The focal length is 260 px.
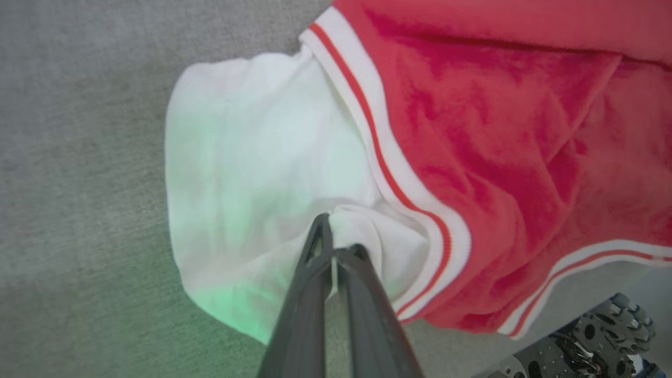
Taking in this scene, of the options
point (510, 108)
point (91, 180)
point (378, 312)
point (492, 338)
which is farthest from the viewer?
point (492, 338)

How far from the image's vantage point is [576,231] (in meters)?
0.16

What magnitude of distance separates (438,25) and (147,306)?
183mm

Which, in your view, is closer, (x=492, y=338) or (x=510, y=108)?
(x=510, y=108)

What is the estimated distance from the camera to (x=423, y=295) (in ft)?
0.37

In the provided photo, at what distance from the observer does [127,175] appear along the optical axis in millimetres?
105

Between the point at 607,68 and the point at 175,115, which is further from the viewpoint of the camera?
the point at 607,68

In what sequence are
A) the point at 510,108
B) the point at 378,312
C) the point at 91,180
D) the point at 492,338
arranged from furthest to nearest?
the point at 492,338, the point at 510,108, the point at 91,180, the point at 378,312

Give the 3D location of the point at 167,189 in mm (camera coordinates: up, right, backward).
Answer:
(-3, -70, -107)

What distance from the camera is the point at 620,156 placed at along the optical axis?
16.3 centimetres

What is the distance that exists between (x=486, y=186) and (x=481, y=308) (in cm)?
6.7

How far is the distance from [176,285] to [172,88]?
8.5cm

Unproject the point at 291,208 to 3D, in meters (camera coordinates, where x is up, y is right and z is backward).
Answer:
(-0.012, -0.020, -0.117)

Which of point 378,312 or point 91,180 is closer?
point 378,312

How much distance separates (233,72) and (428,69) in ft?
0.31

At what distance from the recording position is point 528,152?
142 millimetres

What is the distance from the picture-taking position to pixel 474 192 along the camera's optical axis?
0.13 m

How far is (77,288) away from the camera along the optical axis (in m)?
0.10

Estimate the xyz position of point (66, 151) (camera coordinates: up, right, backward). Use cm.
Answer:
(1.3, -11.1, -10.2)

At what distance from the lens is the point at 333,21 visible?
0.377 feet

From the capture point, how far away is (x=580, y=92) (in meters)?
0.15

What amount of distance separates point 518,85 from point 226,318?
193 millimetres

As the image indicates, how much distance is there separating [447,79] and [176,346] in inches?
7.05
